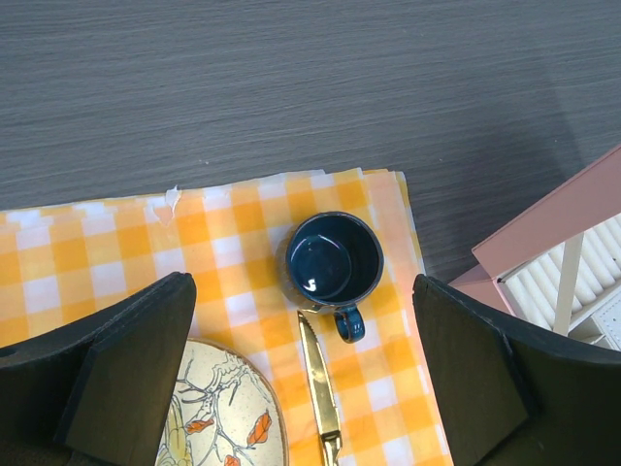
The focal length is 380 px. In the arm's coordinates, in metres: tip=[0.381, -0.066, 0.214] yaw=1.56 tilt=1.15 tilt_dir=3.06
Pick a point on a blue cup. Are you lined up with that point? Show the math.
Blue cup: pixel (331, 257)
Spot straight below the gripper: (267, 312)
Offset right in the picture ≈ 0.056 m
Offset up in the picture ≈ 0.050 m
Picture right, in the arm's axes = (cos(yaw), sin(yaw)) = (cos(1.56), sin(1.56)) = (0.011, 1.000)
Picture up, in the arm's axes = (-sin(yaw), cos(yaw)) = (-1.000, 0.011)
Move = offset right × picture right + offset up × picture up = 0.056 × (0.011, 1.000) + 0.050 × (-1.000, 0.011) = (-0.049, 0.057) m
Target = tip + move = (0.381, -0.066) + (-0.049, 0.057) = (0.332, -0.009) m
Distance to move = √((-0.049)² + 0.057²) = 0.075 m
Lined up (within 0.02 m)? 0.075 ≥ 0.02, so no
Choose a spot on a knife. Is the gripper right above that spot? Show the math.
Knife: pixel (326, 415)
Spot straight below the gripper: (267, 312)
Offset right in the picture ≈ 0.053 m
Offset up in the picture ≈ -0.084 m
Picture right, in the arm's axes = (cos(yaw), sin(yaw)) = (cos(1.56), sin(1.56)) = (0.011, 1.000)
Picture up, in the arm's axes = (-sin(yaw), cos(yaw)) = (-1.000, 0.011)
Move = offset right × picture right + offset up × picture up = 0.053 × (0.011, 1.000) + (-0.084) × (-1.000, 0.011) = (0.085, 0.052) m
Target = tip + move = (0.381, -0.066) + (0.085, 0.052) = (0.466, -0.014) m
Distance to move = √(0.085² + 0.052²) = 0.100 m
Lined up (within 0.02 m)? 0.100 ≥ 0.02, so no
